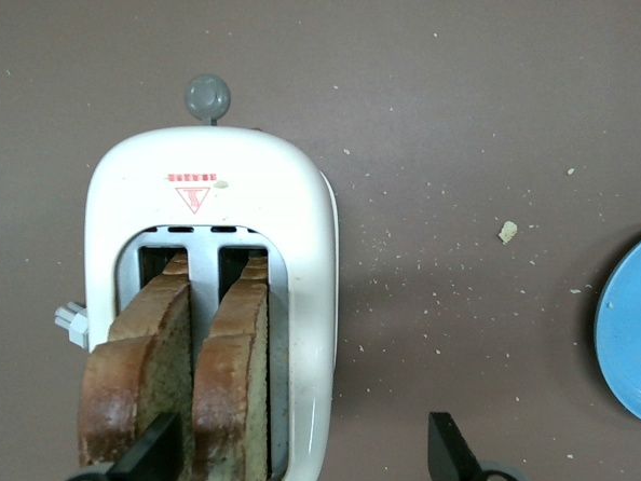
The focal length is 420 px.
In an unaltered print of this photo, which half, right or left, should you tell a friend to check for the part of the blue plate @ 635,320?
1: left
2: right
2: right
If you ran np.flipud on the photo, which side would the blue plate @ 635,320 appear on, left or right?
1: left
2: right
2: right
